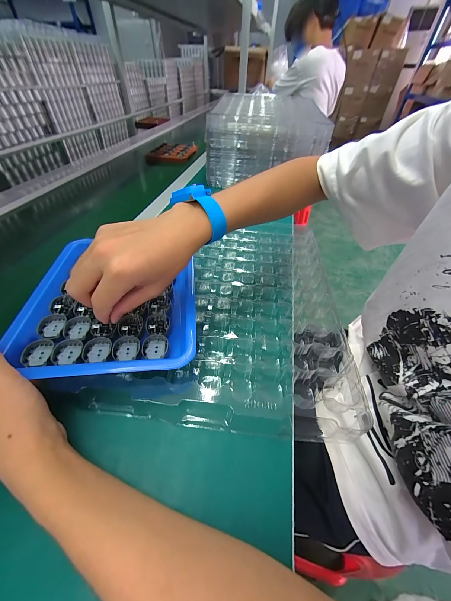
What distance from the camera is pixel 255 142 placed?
554mm

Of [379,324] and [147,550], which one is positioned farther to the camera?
[379,324]

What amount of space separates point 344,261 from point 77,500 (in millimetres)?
1845

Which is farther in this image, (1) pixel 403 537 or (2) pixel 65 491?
(1) pixel 403 537

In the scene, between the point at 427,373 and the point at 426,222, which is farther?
the point at 427,373

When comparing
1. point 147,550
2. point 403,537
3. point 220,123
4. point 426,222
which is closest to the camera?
point 147,550

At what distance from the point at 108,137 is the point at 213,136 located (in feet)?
3.661

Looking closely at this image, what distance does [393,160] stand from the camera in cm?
23.0

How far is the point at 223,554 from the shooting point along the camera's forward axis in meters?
0.133

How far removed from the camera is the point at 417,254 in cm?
23.9

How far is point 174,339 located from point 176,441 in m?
0.093

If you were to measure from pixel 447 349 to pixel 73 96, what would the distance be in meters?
1.566

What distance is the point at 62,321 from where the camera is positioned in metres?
0.246

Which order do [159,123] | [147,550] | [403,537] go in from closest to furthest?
[147,550] → [403,537] → [159,123]

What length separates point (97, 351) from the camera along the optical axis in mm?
224

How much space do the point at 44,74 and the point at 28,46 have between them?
86 mm

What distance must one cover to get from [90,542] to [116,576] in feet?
0.071

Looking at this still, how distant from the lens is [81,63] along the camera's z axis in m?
1.075

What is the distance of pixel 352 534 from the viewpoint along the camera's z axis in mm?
292

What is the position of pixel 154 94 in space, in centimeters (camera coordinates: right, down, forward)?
(-52.7, -152.3, 169.2)

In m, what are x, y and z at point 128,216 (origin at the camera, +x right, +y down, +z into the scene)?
(-0.647, -0.565, 1.534)

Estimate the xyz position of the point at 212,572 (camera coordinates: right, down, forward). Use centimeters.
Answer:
(-0.7, 14.5, 12.2)

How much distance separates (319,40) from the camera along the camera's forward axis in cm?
171.6
